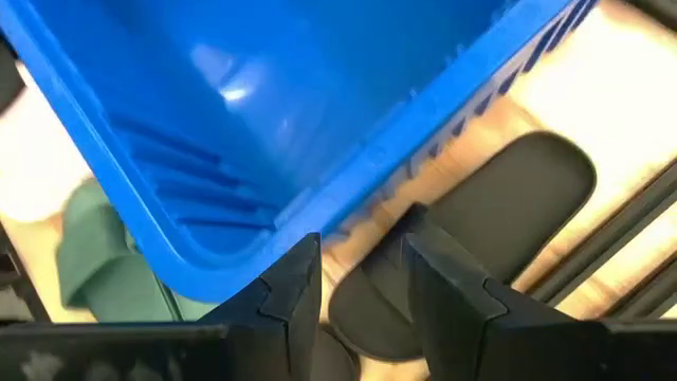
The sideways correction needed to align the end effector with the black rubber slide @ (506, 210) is 14.3 cm right.
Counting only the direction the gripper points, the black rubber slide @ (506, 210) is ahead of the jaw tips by 19.1 cm.
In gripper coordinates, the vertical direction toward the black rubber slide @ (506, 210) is down.
